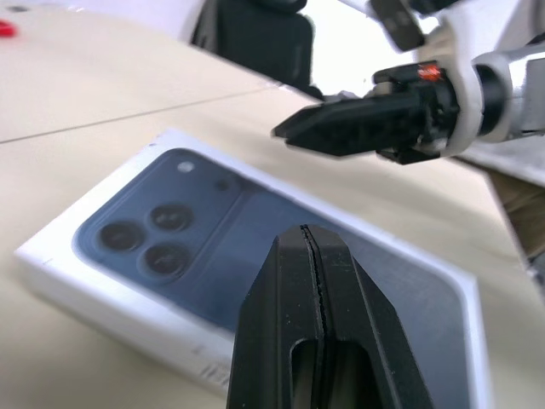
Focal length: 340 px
**Is the spot at pixel (295, 126) nearer to the camera than the spot at pixel (253, 296), or the other way round?**
spot at pixel (253, 296)

**Is the spot at pixel (155, 330) nearer to the camera than the spot at pixel (302, 233), or the other way round?**
spot at pixel (302, 233)

**Is the spot at pixel (111, 344) nearer to the camera than the spot at pixel (225, 221), or the other way round?**
spot at pixel (111, 344)

**Roughly how far is the spot at pixel (111, 344) from the spot at pixel (155, 330) in the actual scene? (Unit: cm) Leave out the unit.**
2.8

**Estimate how far from the lens the spot at pixel (41, 244) is. (Unit: cm) Leave out the unit.**
12.1

**how far the spot at pixel (302, 233) from the spot at pixel (253, 296)
(Unit: cm) Leave out the unit.**
2.3

**Distance of the spot at pixel (41, 244) relative to the spot at pixel (225, 221)? (Unit: cm) Leave out the unit.**
7.1

